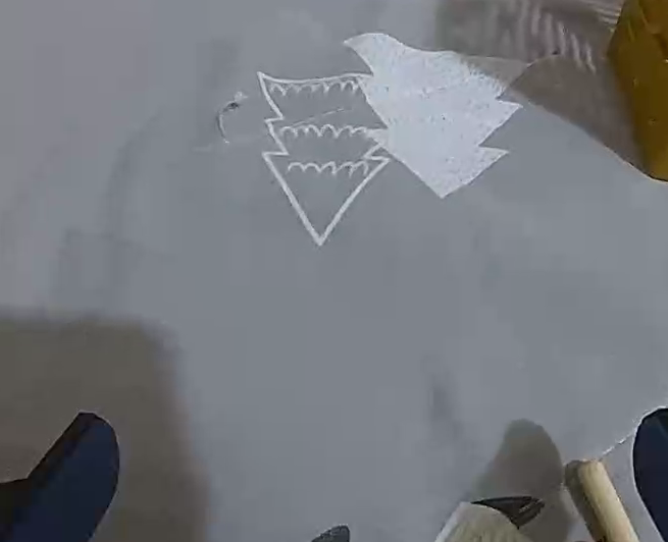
Q1. Does the camera see the point at (107, 219) from a shorter distance than the point at (73, 26)?
1. No
2. Yes
A1. 2

Q2. Give the depth of the point at (440, 264) relative to the camera.
1. 0.479 m
2. 0.275 m
3. 0.158 m
A2. 3

Q3. Is the separation between the point at (197, 314) and the camera under 0.32 m?
1. Yes
2. No
A3. 1

Q4. I'd like to know the distance between the point at (440, 264) and the point at (307, 480).
1. 0.117 m
2. 0.395 m
3. 0.215 m
4. 0.064 m
A4. 4

Q5. Tell me the distance from the viewpoint to the point at (273, 213).
1. 0.092 m
2. 0.166 m
3. 0.540 m
4. 0.299 m
A5. 2

Q6. Estimate how far from the lens the point at (293, 353) is.
1. 0.240 m
2. 0.086 m
3. 0.052 m
4. 0.144 m
A6. 4

